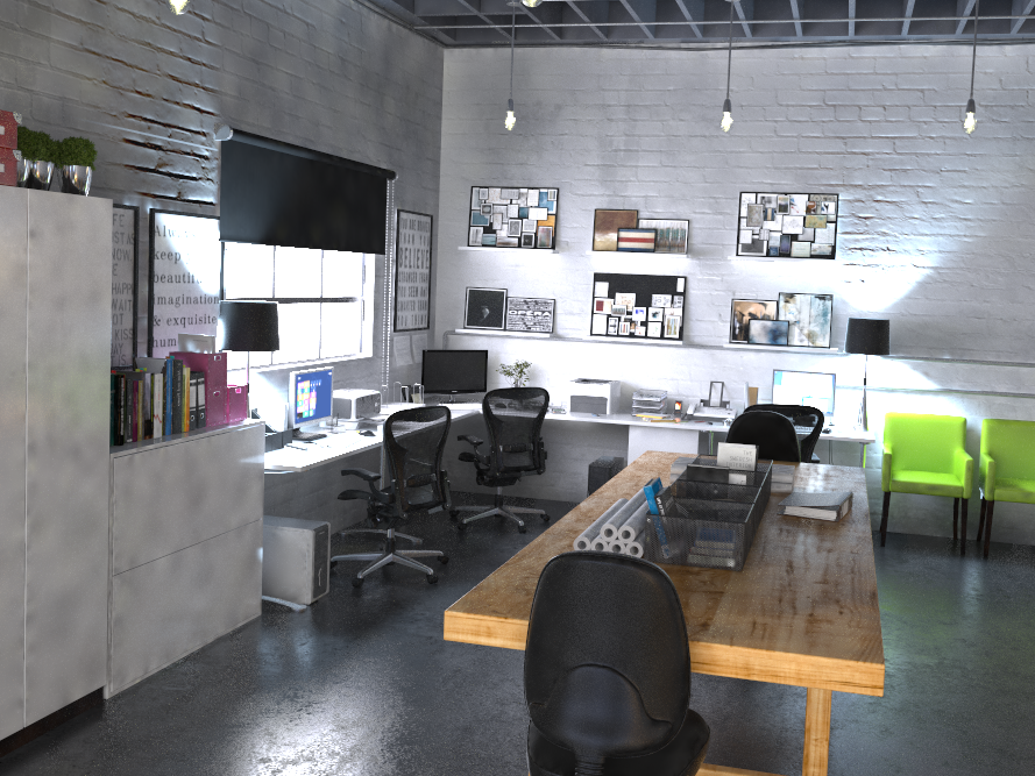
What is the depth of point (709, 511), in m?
3.64
